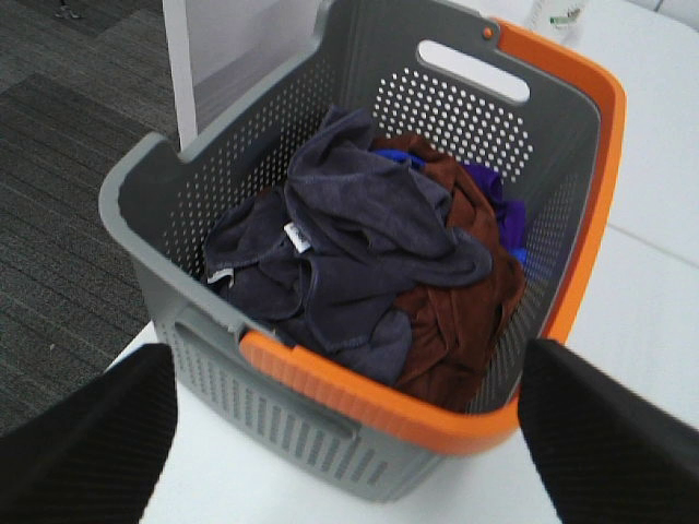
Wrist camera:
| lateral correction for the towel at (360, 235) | 1.5 cm to the right |
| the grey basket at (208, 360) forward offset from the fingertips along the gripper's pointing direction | 18.0 cm |
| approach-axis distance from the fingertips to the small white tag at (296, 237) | 31.2 cm |
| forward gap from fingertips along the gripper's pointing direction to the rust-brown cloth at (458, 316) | 26.9 cm |
